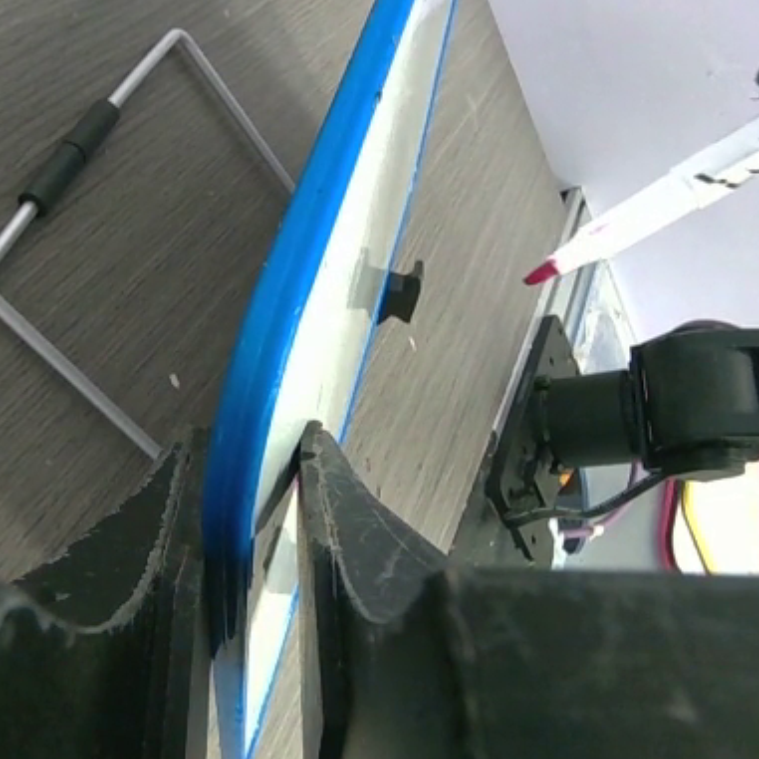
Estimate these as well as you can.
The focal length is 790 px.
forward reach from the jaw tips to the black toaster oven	no black toaster oven visible
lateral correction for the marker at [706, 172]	right
